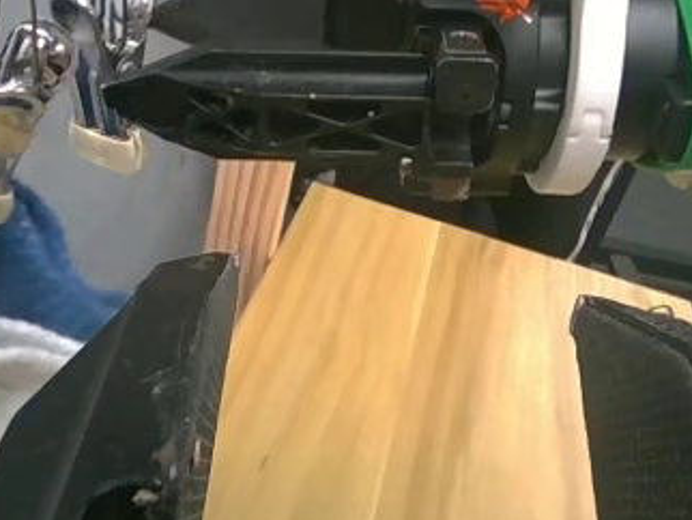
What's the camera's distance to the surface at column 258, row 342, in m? approx. 0.454 meters
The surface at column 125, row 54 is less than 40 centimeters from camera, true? yep
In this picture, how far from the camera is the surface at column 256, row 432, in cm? approx. 40.0 centimeters
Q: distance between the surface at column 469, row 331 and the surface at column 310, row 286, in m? approx. 0.096 meters
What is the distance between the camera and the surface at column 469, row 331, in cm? approx. 47.5 centimeters
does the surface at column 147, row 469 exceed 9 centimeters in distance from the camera nope
